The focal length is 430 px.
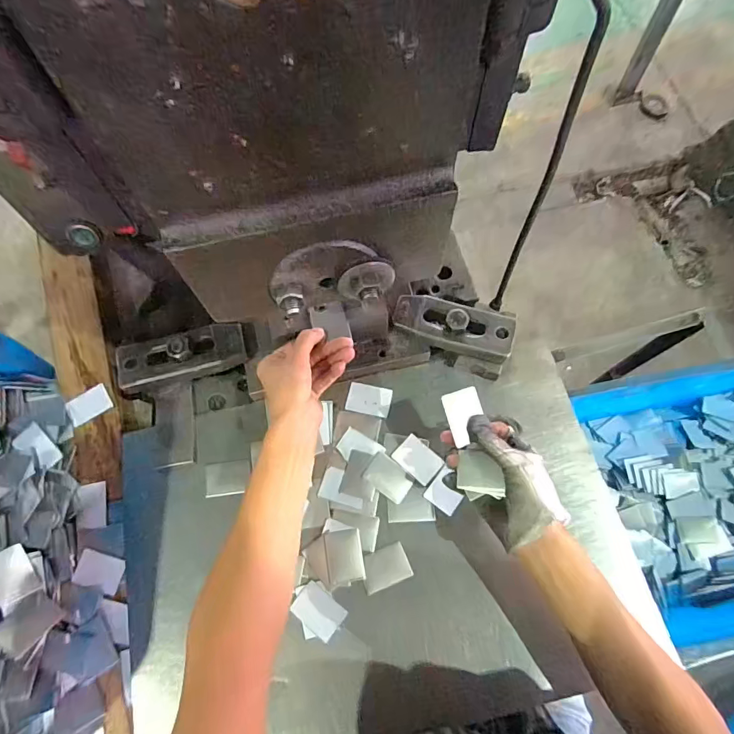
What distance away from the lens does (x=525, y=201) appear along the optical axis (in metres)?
1.563

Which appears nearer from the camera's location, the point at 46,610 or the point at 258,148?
the point at 258,148

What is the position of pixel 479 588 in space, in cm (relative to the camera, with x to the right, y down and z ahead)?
(11.0, 21.8, 39.7)

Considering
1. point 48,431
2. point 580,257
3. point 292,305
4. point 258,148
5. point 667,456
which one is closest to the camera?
point 258,148

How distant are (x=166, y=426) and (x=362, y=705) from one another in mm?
345

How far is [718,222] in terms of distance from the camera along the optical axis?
1.583 metres

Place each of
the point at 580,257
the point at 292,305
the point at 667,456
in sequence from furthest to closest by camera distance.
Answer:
the point at 580,257 → the point at 667,456 → the point at 292,305

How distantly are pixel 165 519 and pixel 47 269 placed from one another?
1.237 ft

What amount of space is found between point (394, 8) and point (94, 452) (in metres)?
0.491

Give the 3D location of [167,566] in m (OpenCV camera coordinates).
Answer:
(-0.203, 0.205, 0.418)

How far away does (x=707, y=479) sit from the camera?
58.4 cm

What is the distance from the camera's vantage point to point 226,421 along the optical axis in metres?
0.481

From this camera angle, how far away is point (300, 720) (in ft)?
1.166

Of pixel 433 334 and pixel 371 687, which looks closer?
pixel 371 687

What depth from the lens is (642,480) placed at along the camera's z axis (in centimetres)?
58.9

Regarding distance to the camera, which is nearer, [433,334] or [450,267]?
[433,334]

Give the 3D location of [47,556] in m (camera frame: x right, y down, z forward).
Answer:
(-0.316, 0.190, 0.411)

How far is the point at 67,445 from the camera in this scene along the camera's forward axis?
47.2 cm

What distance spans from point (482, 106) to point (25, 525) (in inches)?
21.59

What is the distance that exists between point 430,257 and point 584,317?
1083mm

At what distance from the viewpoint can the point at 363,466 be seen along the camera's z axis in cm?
44.5

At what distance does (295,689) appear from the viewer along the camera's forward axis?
1.200ft

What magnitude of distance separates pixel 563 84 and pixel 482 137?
1.920 m
